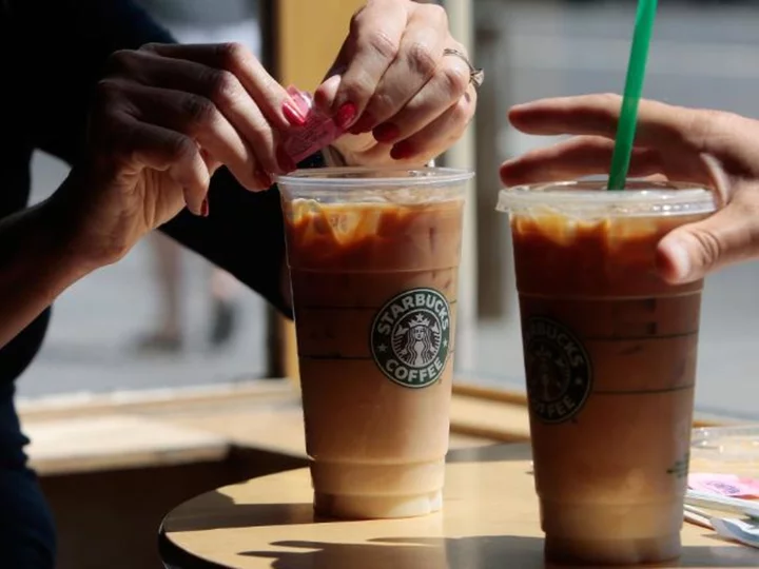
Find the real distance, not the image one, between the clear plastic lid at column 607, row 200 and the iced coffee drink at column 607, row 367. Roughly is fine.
~8 centimetres.
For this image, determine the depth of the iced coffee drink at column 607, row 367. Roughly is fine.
~102 centimetres.
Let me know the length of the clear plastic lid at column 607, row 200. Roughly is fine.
~10 centimetres.
